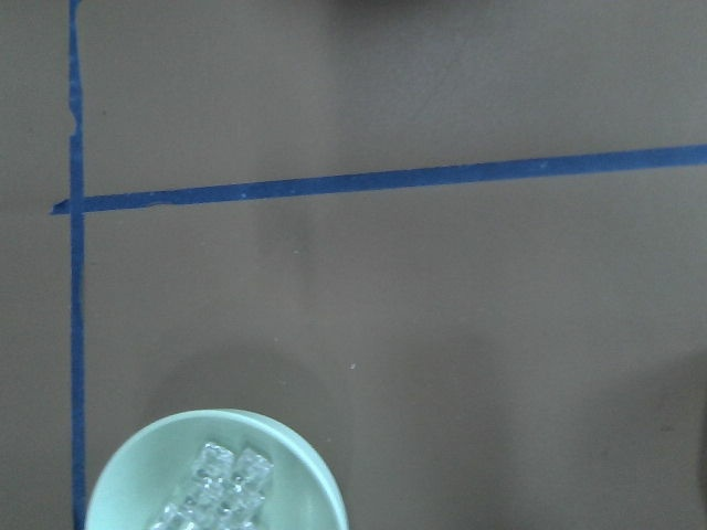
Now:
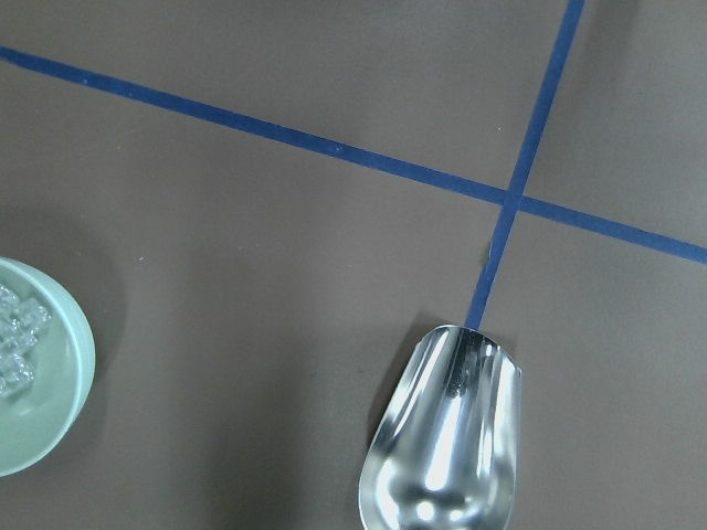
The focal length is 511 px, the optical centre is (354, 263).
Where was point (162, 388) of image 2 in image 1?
[422, 516]
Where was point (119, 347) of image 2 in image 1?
[358, 478]
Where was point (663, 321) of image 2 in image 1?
out of view
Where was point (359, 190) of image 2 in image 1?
[585, 205]
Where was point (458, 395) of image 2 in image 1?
out of view
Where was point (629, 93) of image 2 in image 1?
out of view
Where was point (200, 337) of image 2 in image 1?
[449, 440]
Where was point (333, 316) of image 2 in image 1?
[606, 367]
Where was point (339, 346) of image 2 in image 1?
[628, 403]
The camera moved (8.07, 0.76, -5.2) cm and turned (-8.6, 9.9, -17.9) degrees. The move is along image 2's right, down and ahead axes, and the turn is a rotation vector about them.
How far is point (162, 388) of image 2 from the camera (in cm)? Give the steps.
Same point in image 1: (422, 516)
Lens distortion: small
Without the rotation = (422, 516) rotated by (8.6, -9.9, 17.9) degrees = (268, 423)
Parallax in x = 268 - 162 = 106 px
Pixels from centre = 268 - 354 = -86 px
Depth = (focal length * move right - pixels from centre * move ahead) / parallax = (511 * 8.07 - (-86) * (-5.2)) / 106 = (4123.77 - 447.2) / 106 = 3676.57 / 106 = 34.7 cm
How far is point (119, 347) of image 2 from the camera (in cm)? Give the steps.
Same point in image 1: (358, 478)
Lens distortion: small
Without the rotation = (358, 478) rotated by (8.6, -9.9, 17.9) degrees = (219, 375)
Parallax in x = 219 - 119 = 100 px
Pixels from centre = 219 - 354 = -135 px
Depth = (focal length * move right - pixels from centre * move ahead) / parallax = (511 * 8.07 - (-135) * (-5.2)) / 100 = (4123.77 - 702) / 100 = 3421.77 / 100 = 34.2 cm
